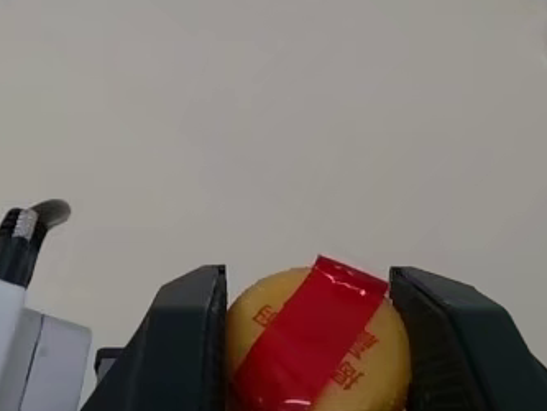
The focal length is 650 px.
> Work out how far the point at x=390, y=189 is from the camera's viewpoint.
Roughly 41.2 centimeters.
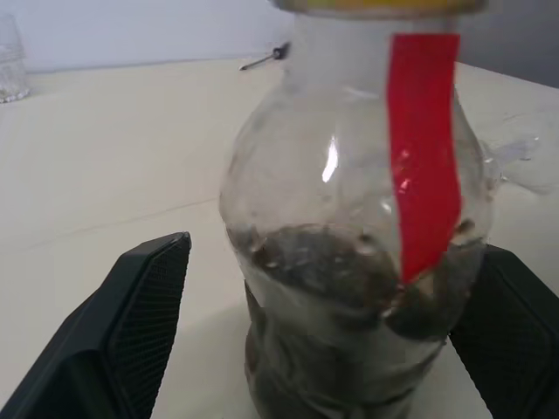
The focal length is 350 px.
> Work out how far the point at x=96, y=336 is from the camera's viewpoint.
Roughly 5.8 centimeters.
